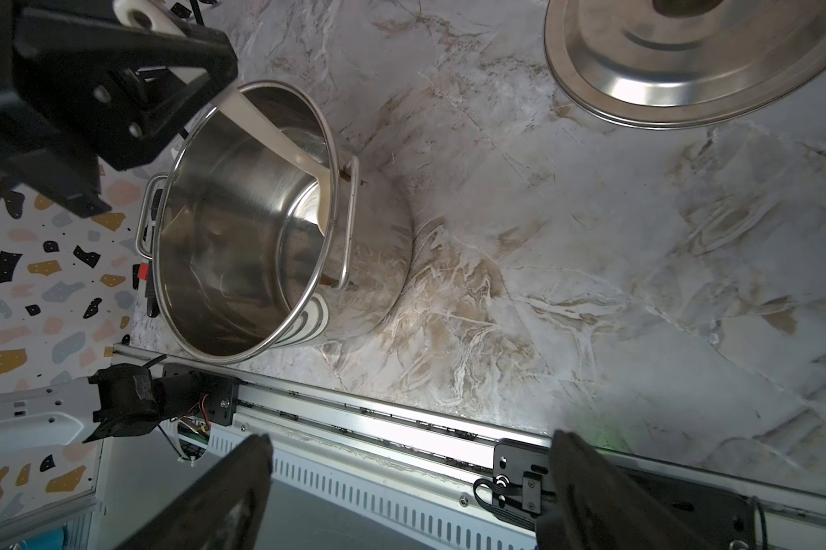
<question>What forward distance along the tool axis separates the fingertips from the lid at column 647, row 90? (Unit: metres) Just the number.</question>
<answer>0.286</answer>
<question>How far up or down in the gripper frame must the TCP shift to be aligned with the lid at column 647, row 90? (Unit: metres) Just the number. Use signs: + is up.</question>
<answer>0.104</answer>
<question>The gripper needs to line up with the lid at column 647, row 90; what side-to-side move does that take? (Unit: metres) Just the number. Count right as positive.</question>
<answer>0.227</answer>
